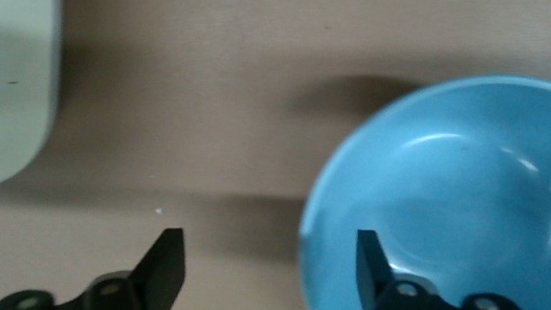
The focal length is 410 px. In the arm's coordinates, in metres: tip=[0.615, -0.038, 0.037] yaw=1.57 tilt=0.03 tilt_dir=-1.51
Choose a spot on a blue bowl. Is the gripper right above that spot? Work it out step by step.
Blue bowl: pixel (487, 180)
Spot straight below the gripper: (276, 227)
Gap right in the image ≈ 0.098 m
Gap up in the image ≈ 0.026 m
Image right, in the arm's axes = (cos(yaw), sin(yaw)) = (cos(1.57), sin(1.57)) = (0.001, 1.000)
Image up, in the arm's axes = (-sin(yaw), cos(yaw)) = (-1.000, 0.001)
Move = gap right × image right + gap up × image up = 0.098 × (0.001, 1.000) + 0.026 × (-1.000, 0.001) = (-0.026, 0.098) m
New position = tip + move = (0.615, -0.038) + (-0.026, 0.098) = (0.589, 0.060) m
Length of the move = √((-0.026)² + 0.098²) = 0.101 m
Lined up (within 0.02 m)? 0.101 ≥ 0.02, so no
